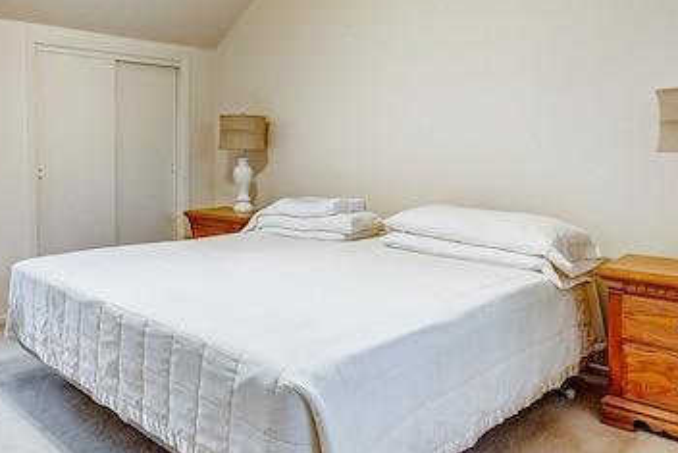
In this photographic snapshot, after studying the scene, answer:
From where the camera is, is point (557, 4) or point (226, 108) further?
point (226, 108)

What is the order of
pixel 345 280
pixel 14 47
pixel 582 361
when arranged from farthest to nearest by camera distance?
1. pixel 14 47
2. pixel 582 361
3. pixel 345 280

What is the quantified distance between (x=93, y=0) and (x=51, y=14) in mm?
303

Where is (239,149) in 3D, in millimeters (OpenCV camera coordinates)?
(-772, -599, 4340)

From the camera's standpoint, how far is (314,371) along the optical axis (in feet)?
4.96

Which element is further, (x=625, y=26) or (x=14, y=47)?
(x=14, y=47)

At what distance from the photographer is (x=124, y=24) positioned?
4113mm

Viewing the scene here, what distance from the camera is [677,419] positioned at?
99.3 inches

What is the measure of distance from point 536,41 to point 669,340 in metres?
1.61

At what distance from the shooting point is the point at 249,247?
3143mm

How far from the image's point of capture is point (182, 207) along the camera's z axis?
4904 mm

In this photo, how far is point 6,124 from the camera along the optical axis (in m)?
3.64

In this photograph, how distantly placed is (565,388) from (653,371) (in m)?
0.48

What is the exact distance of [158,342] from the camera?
1.88 m

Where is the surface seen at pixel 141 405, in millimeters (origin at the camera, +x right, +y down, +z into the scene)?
(-671, 595, 1965)

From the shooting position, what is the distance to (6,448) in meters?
2.24

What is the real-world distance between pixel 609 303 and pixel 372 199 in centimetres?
171

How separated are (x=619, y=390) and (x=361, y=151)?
2.07 m

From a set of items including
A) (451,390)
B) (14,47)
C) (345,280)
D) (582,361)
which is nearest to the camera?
(451,390)

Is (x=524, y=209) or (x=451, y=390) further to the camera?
(x=524, y=209)

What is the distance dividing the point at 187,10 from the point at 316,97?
4.11ft

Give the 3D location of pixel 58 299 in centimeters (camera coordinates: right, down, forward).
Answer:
(-118, 30, 236)

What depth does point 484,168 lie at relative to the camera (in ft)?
11.3
